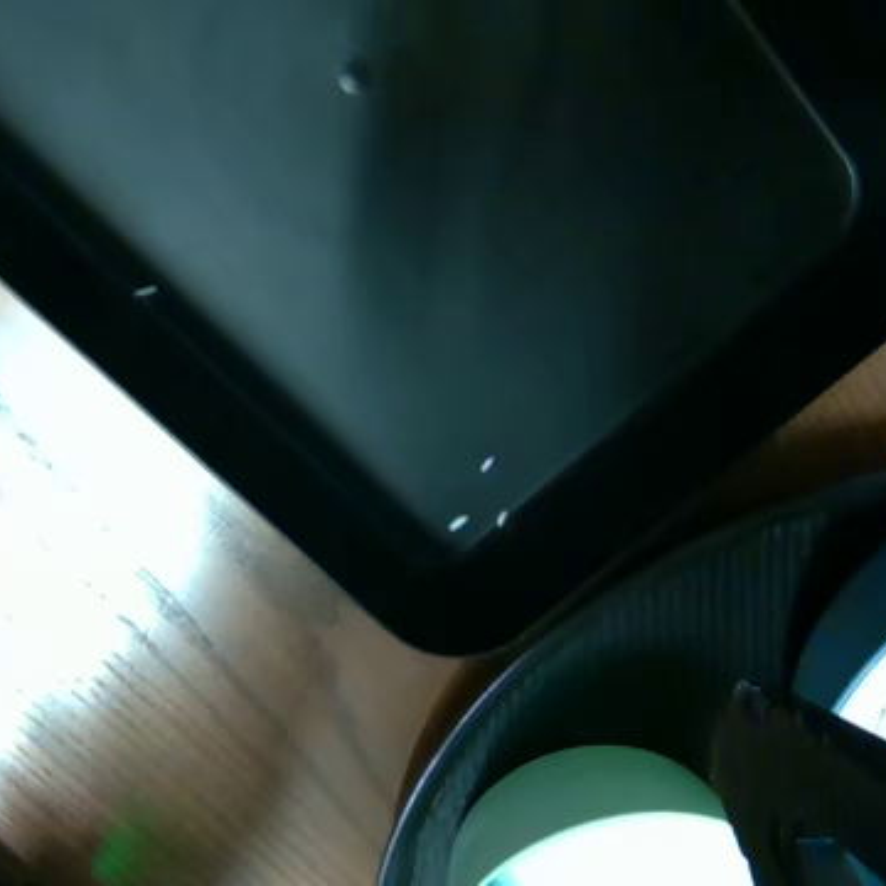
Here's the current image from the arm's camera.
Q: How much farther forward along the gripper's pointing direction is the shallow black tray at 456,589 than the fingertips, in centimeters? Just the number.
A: 13.6
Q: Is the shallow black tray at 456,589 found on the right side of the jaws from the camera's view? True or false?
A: true
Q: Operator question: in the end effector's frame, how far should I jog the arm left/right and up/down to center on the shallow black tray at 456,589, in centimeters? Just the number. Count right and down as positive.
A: (3.9, 7.9)
